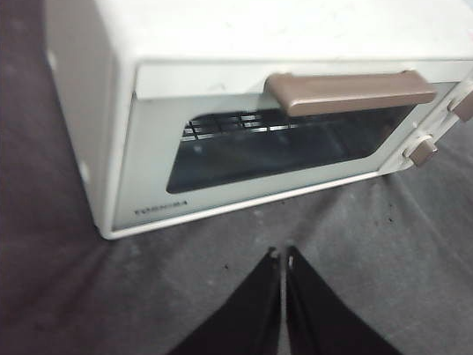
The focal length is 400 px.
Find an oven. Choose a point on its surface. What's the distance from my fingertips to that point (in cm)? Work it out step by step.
Where the fingertips would meet: at (283, 244), depth ≈ 13.3 cm
Oven: at (286, 85), depth ≈ 22.9 cm
Forward = object depth - fingertip depth = 22.9 - 13.3 = 9.6 cm
Right of the fingertips ≈ 0.2 cm
Down from the fingertips ≈ -7.2 cm
Total distance = √(forward² + right² + down²) = √(9.6² + 0.2² + (-7.2)²) = 12.0 cm
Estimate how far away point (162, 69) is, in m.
0.192
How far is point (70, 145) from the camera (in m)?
0.372
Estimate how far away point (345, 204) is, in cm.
46.1
